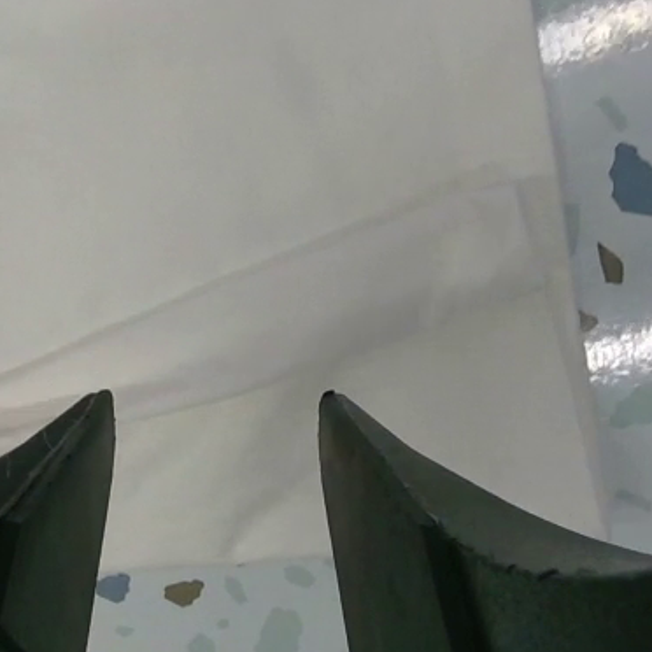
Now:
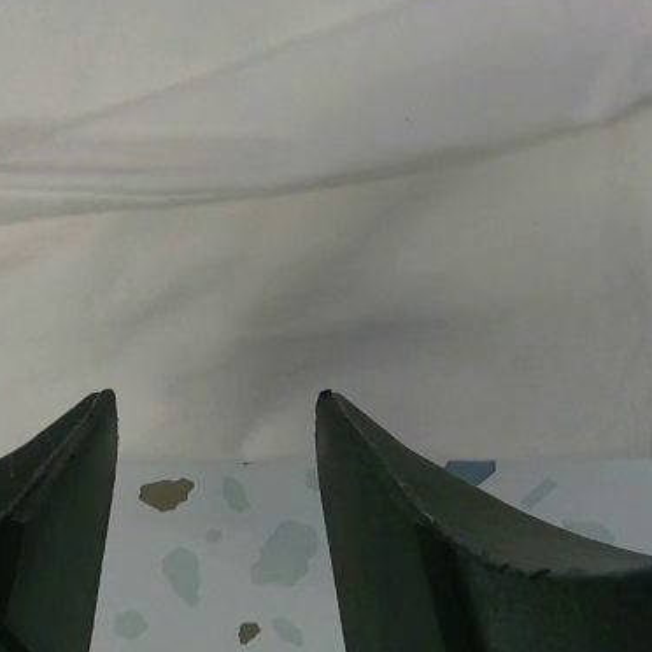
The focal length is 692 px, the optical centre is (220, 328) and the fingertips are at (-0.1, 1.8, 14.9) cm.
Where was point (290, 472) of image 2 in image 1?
[273, 569]
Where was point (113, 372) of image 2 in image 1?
[130, 505]
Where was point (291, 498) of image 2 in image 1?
[277, 590]
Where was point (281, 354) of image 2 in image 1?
[253, 482]
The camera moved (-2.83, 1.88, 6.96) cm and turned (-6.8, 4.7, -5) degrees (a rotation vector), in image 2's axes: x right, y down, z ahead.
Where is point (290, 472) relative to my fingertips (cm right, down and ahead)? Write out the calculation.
Same point in image 1: (273, 569)
Lens distortion: small
With the camera's turn undone = (273, 569) rotated by (6.8, -4.7, 5) degrees = (198, 481)
Parallax in x = 198 - 290 = -92 px
Pixels from centre = 198 - 220 = -22 px
Depth = (focal length * move right - pixels from centre * move ahead) / parallax = (692 * (-2.83) - (-22) * 6.96) / (-92) = (-1958.36 - (-153.12)) / (-92) = -1805.24 / (-92) = 19.6 cm
Right of the camera = (x - centre x) * depth / focal length = (290 - 220) * 19.6 / 692 = 2.0 cm
Down from the camera = (y - centre y) * depth / focal length = (472 - 328) * 19.6 / 692 = 4.1 cm
Offset = (right, down, depth) - fingertips = (2.0, 4.1, 19.6) - (-0.1, 1.8, 14.9) = (2.1, 2.3, 4.7) cm
Between the fingers? no
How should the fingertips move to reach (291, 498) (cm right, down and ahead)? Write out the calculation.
Same point in image 1: (277, 590)
Lens distortion: small
With the camera's turn undone = (277, 590) rotated by (6.8, -4.7, 5) degrees = (200, 501)
Parallax in x = 200 - 291 = -91 px
Pixels from centre = 200 - 220 = -20 px
Depth = (focal length * move right - pixels from centre * move ahead) / parallax = (692 * (-2.83) - (-20) * 6.96) / (-91) = (-1958.36 - (-139.2)) / (-91) = -1819.16 / (-91) = 20.0 cm
Right of the camera = (x - centre x) * depth / focal length = (291 - 220) * 20.0 / 692 = 2.1 cm
Down from the camera = (y - centre y) * depth / focal length = (498 - 328) * 20.0 / 692 = 4.9 cm
Offset = (right, down, depth) - fingertips = (2.1, 4.9, 20.0) - (-0.1, 1.8, 14.9) = (2.2, 3.1, 5.1) cm
Between the fingers? no
